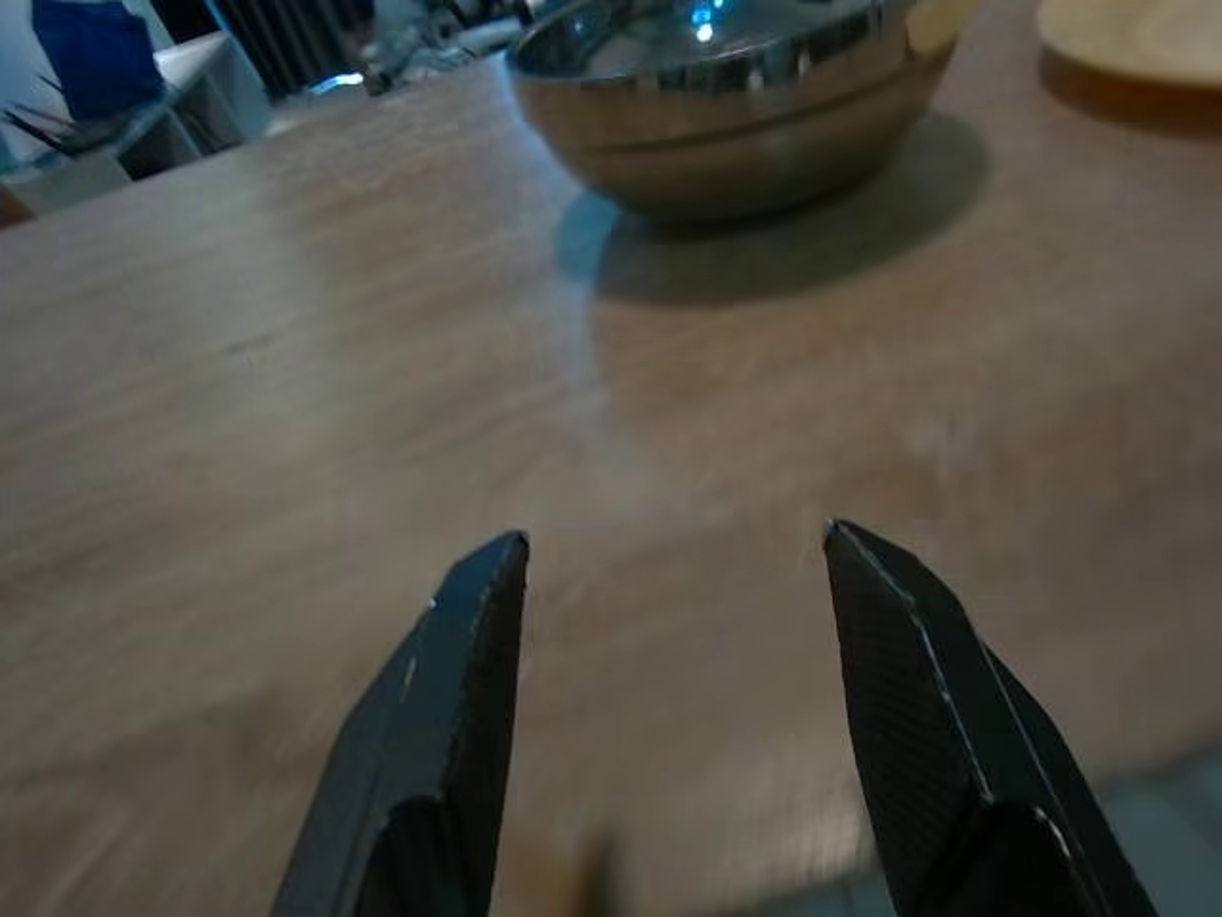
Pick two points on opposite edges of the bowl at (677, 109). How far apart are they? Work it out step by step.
True size ≈ 13.4 cm
Edges: (522, 109), (925, 109)
Size in pixels = 925 − 522 = 403 px
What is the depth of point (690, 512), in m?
0.192
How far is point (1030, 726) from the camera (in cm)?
7.1
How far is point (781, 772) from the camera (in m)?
0.139
